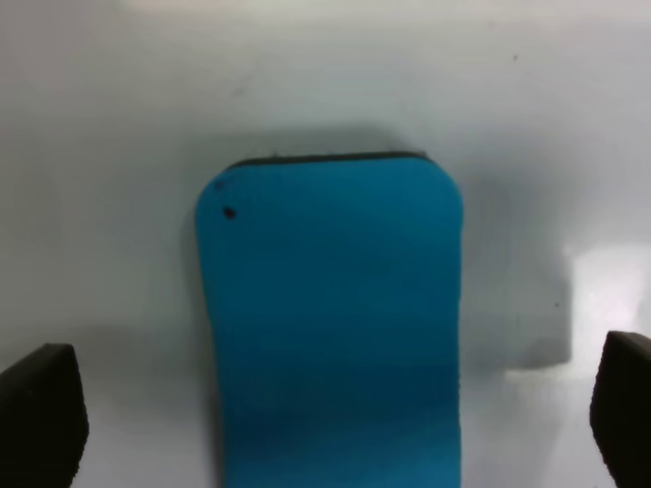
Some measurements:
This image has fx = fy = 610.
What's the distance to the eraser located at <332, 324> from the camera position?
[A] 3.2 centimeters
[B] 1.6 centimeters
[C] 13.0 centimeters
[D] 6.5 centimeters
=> [C]
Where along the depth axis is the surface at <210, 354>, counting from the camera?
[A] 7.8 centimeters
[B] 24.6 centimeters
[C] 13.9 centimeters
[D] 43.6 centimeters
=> [C]
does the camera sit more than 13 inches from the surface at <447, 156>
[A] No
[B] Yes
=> [A]
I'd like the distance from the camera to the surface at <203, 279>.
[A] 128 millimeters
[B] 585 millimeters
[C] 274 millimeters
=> [A]
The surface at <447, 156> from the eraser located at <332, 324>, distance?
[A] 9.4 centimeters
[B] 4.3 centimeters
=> [B]
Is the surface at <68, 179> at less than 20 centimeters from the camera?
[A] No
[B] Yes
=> [B]
